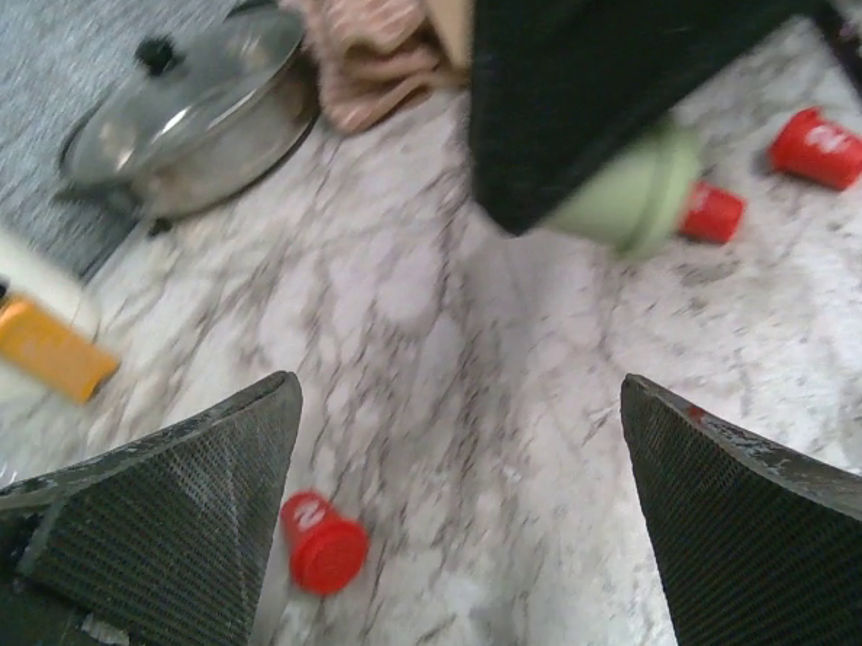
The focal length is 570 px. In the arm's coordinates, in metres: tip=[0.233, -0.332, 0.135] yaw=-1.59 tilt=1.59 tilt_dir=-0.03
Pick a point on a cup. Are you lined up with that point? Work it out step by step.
Cup: at (814, 148)
Going straight down, the gripper lands at: (553, 549)
Error right in the image ≈ 0.168 m
Error up in the image ≈ 0.178 m
Image right, in the arm's axes = (cos(yaw), sin(yaw)) = (cos(-1.59), sin(-1.59)) = (-0.019, -1.000)
Image up, in the arm's axes = (-sin(yaw), cos(yaw)) = (1.000, -0.019)
Move = error right · image right + error up · image up = 0.168 · (-0.019, -1.000) + 0.178 · (1.000, -0.019) = (0.175, -0.171) m
Goal = tip + move = (0.233, -0.332) + (0.175, -0.171) = (0.408, -0.503) m
Length of the move = √(0.175² + (-0.171)²) = 0.245 m
Lined up (within 0.02 m)? 0.245 ≥ 0.02, so no
